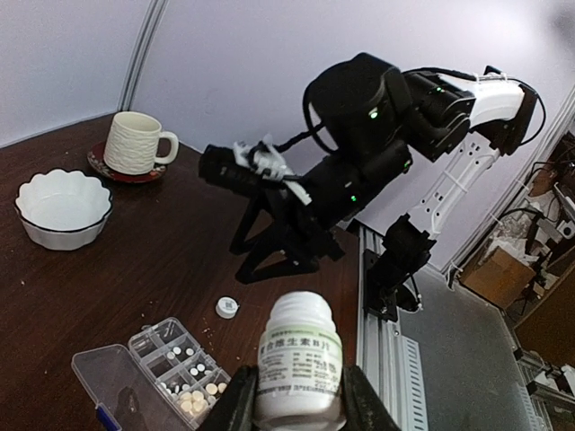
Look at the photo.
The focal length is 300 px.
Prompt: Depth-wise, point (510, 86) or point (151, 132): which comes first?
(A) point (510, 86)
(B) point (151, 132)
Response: (A) point (510, 86)

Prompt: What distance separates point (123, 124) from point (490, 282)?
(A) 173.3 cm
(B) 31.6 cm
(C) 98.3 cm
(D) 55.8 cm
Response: (C) 98.3 cm

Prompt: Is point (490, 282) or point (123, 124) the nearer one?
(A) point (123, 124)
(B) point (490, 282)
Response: (A) point (123, 124)

